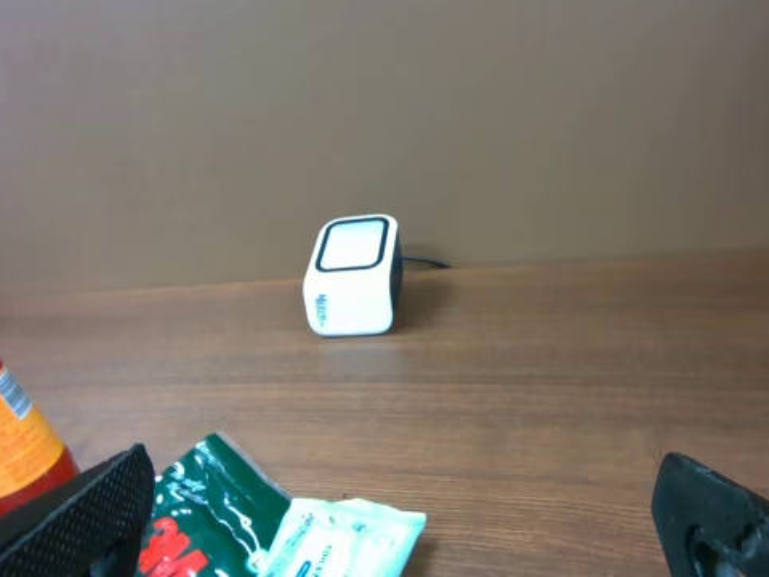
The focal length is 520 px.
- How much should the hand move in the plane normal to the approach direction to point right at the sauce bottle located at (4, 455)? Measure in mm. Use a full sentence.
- In the tool frame, pointing the fingers straight at the sauce bottle located at (4, 455) calls for a shift of 245 mm left and 153 mm down.
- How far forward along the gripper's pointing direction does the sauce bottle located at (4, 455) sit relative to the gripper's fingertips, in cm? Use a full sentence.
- The forward offset of the sauce bottle located at (4, 455) from the gripper's fingertips along the gripper's pointing direction is 16.9 cm.
